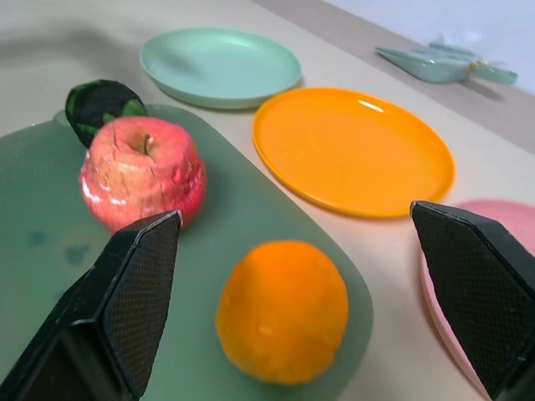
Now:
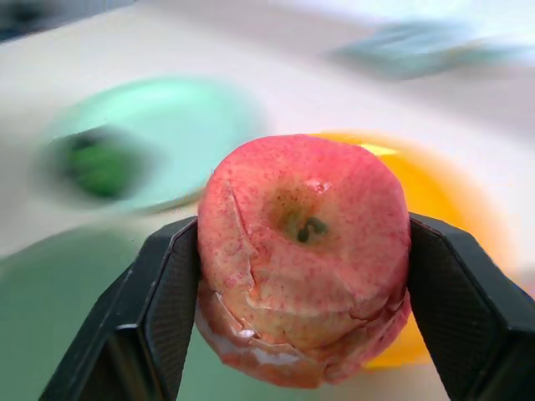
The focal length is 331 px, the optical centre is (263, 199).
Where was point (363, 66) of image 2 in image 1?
[395, 63]
